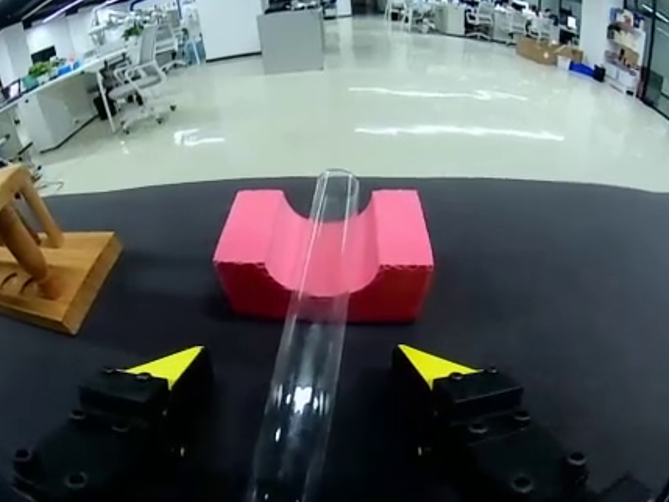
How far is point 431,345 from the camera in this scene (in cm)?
12.8

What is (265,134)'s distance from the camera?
2.12 metres

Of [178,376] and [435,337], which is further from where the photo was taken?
[435,337]

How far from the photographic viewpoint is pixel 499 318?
135mm

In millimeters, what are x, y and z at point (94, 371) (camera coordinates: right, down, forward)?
(-108, 58, 114)

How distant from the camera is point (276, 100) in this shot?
2605mm

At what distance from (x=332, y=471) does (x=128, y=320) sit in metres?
0.12

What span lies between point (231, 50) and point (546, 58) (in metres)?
4.91

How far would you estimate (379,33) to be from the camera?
14.507 feet

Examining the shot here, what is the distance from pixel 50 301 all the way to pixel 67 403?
0.06 metres

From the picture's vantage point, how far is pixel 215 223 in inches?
7.40

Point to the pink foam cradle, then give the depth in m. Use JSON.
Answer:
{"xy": [258, 261], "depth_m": 0.117}

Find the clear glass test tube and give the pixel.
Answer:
(317,284)

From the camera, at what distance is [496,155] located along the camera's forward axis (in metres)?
1.87

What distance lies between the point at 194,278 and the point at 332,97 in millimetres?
2796

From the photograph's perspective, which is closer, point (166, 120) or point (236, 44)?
point (166, 120)

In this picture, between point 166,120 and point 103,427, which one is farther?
point 166,120

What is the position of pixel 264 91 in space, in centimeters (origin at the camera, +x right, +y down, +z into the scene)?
(-65.4, -152.4, 283.2)

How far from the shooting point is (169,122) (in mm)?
2461
